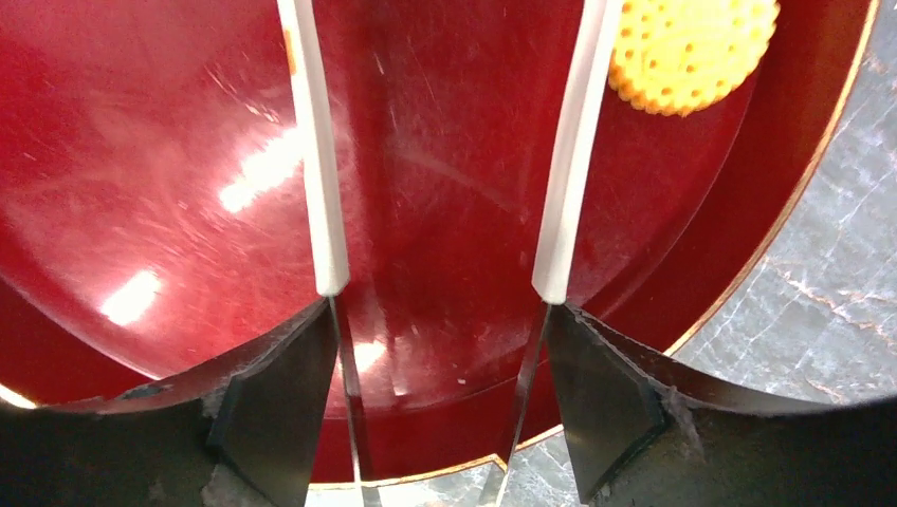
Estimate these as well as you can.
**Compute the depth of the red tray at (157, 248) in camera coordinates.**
Approximately 15.6 cm.

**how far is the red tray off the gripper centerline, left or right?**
9.8 cm left.

